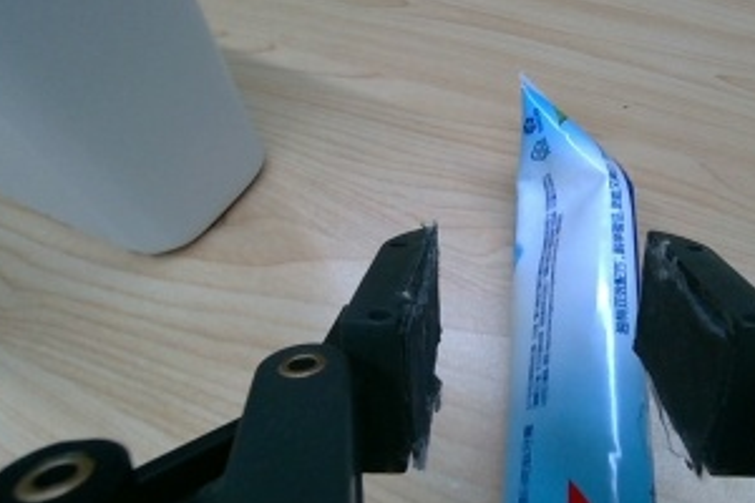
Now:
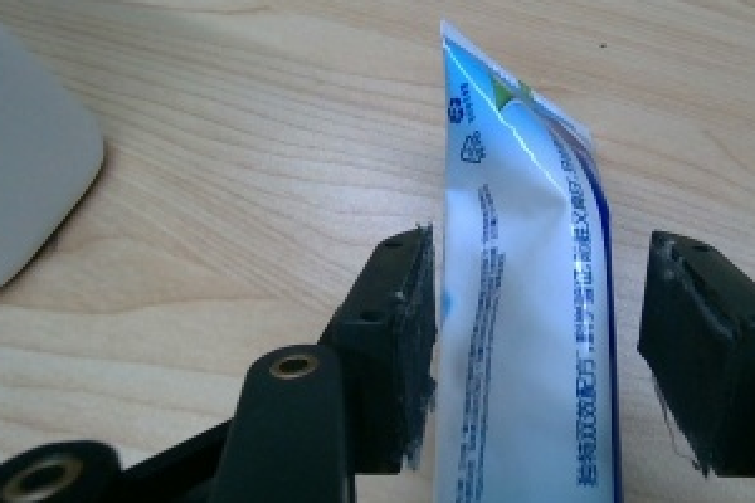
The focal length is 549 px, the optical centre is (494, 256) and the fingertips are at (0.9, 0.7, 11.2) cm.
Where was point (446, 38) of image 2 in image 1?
[523, 81]
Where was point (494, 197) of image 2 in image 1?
[555, 181]
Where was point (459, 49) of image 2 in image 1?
[530, 89]
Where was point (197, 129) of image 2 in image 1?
[327, 150]
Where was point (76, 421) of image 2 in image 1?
[238, 334]
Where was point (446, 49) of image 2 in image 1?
[522, 87]
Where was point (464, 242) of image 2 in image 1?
[532, 212]
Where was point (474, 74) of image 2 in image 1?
[541, 103]
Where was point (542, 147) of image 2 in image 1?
[589, 147]
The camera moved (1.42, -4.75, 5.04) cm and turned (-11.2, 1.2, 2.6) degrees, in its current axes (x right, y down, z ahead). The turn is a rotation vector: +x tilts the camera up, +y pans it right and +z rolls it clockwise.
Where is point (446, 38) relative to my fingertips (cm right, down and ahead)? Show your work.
Match in image 1: (523, 81)
Lens distortion: small
Without the rotation = (523, 81) rotated by (11.2, -1.2, -2.6) degrees = (502, -48)
Parallax in y = -48 - 38 = -86 px
Pixels from centre = -48 - 256 = -304 px
Depth = (focal length * move down - pixels from centre * move ahead) / parallax = (549 * (-4.75) - (-304) * 5.04) / (-86) = (-2607.75 - (-1532.16)) / (-86) = -1075.59 / (-86) = 12.5 cm
Right of the camera = (x - centre x) * depth / focal length = (446 - 494) * 12.5 / 549 = -1.1 cm
Down from the camera = (y - centre y) * depth / focal length = (38 - 256) * 12.5 / 549 = -5.0 cm
Offset = (right, down, depth) - fingertips = (-1.1, -5.0, 12.5) - (0.9, 0.7, 11.2) = (-2.0, -5.7, 1.3) cm
Between the fingers? no
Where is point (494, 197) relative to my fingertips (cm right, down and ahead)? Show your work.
Match in image 1: (555, 181)
Lens distortion: small
Without the rotation = (555, 181) rotated by (11.2, -1.2, -2.6) degrees = (540, 65)
Parallax in y = 65 - 197 = -132 px
Pixels from centre = 65 - 256 = -191 px
Depth = (focal length * move down - pixels from centre * move ahead) / parallax = (549 * (-4.75) - (-191) * 5.04) / (-132) = (-2607.75 - (-962.64)) / (-132) = -1645.11 / (-132) = 12.5 cm
Right of the camera = (x - centre x) * depth / focal length = (494 - 494) * 12.5 / 549 = 0.0 cm
Down from the camera = (y - centre y) * depth / focal length = (197 - 256) * 12.5 / 549 = -1.3 cm
Offset = (right, down, depth) - fingertips = (0.0, -1.3, 12.5) - (0.9, 0.7, 11.2) = (-0.9, -2.0, 1.3) cm
Between the fingers? no
